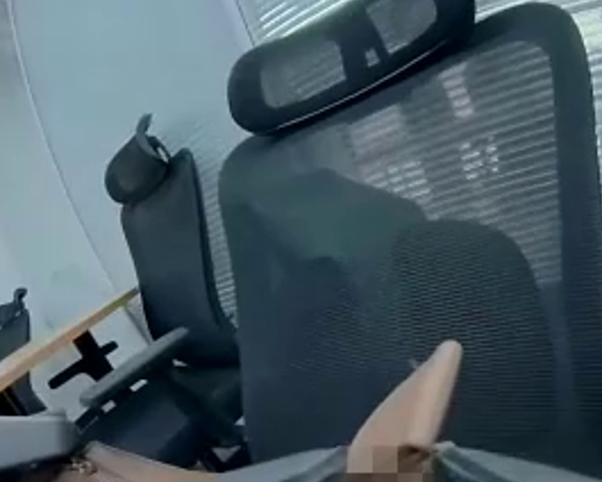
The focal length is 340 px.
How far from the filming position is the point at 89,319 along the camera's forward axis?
85.6cm

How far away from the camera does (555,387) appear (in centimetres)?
20.7

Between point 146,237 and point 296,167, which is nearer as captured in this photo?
point 296,167

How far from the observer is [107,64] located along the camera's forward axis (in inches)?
42.16

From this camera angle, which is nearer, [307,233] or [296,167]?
[307,233]

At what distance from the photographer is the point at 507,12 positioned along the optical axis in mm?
302

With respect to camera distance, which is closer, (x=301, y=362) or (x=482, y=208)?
(x=482, y=208)

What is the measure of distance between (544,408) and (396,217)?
231 millimetres

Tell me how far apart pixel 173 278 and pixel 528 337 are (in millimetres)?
896

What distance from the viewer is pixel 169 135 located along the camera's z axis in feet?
3.396

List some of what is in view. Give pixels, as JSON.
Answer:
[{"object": "bag", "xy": [405, 474]}]

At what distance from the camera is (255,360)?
427 mm

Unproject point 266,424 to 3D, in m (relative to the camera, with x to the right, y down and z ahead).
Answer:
(-0.050, 0.222, 0.396)

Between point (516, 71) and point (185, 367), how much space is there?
1033 mm

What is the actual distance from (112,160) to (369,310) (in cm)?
104.2

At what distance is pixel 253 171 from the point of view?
0.522 m

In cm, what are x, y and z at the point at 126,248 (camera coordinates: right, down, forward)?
(-68.5, 2.2, 133.8)

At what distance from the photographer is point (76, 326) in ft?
2.691
